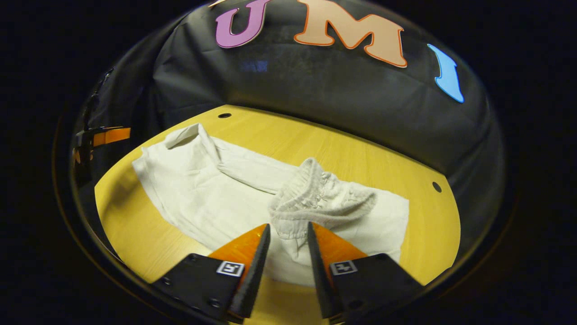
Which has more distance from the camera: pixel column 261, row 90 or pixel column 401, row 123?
pixel column 261, row 90
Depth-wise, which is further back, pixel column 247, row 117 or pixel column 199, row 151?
pixel column 247, row 117
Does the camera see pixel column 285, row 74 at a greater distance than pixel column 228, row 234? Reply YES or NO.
YES
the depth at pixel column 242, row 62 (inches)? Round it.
16 in
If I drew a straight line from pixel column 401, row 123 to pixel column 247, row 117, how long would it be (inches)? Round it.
23 in
